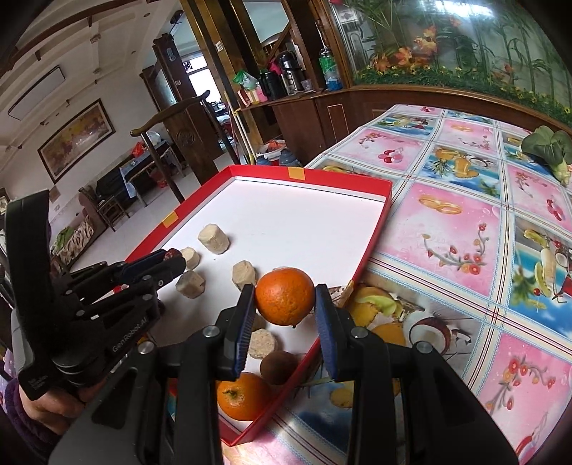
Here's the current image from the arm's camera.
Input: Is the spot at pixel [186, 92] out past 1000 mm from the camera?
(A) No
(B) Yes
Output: B
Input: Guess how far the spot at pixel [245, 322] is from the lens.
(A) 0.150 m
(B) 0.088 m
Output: B
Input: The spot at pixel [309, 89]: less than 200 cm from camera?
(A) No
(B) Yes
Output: B
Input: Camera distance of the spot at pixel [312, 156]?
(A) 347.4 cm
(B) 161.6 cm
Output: B
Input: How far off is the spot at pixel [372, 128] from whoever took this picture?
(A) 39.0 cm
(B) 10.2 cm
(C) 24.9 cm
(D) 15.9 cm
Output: A
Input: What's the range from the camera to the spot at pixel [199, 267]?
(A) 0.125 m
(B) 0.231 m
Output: B
